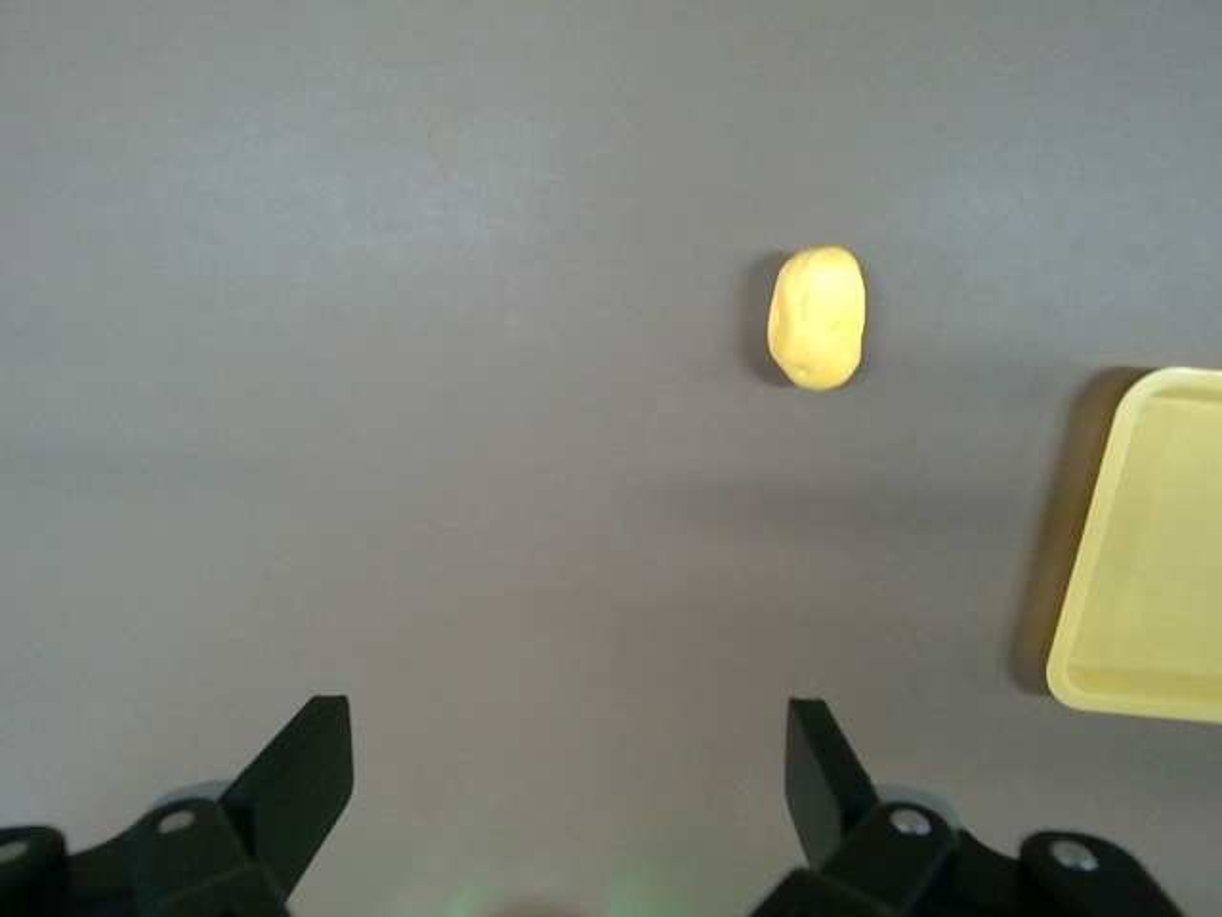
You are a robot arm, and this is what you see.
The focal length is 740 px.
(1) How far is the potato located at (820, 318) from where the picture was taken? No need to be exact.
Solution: Around 44cm.
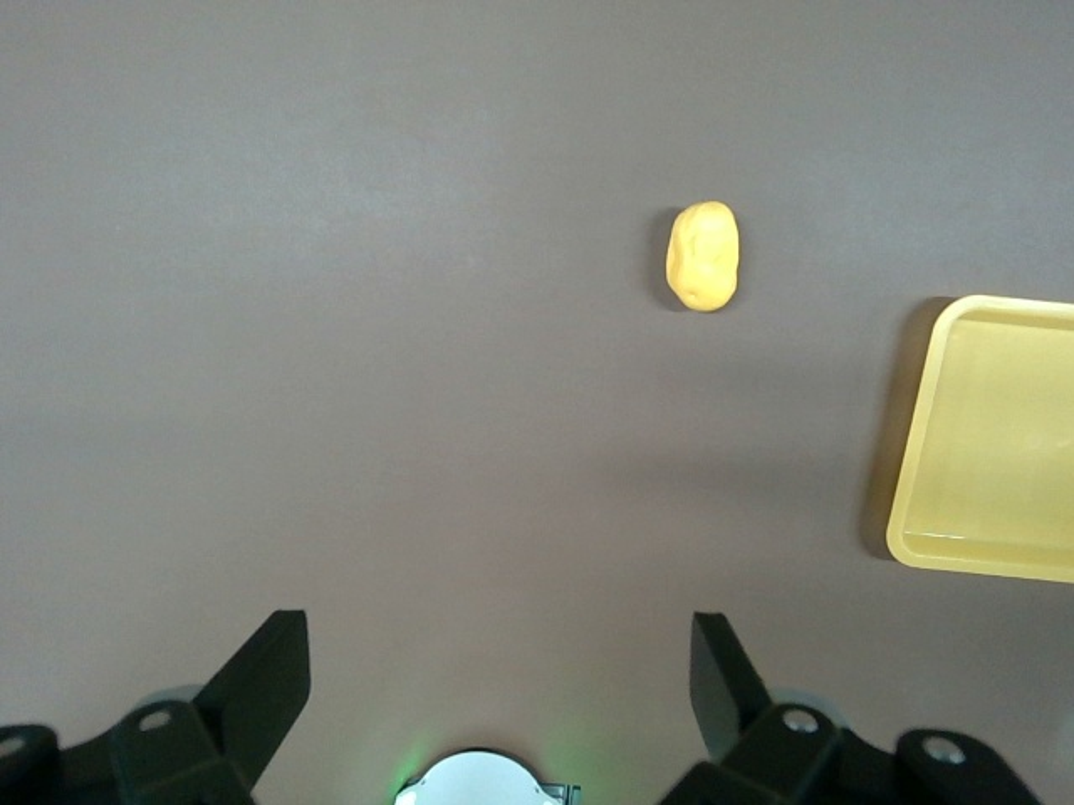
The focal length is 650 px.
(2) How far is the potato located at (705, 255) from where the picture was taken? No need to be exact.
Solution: Around 52cm.
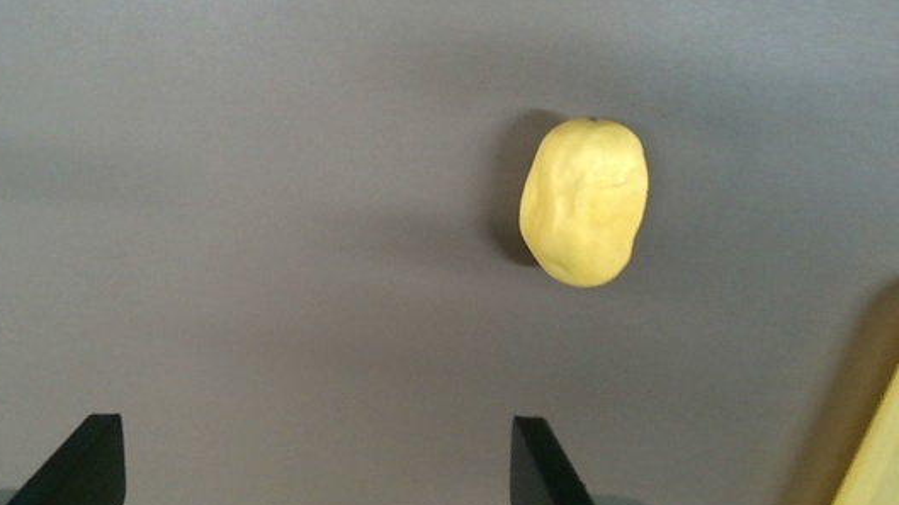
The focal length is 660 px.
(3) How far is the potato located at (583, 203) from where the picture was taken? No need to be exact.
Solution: Around 29cm.
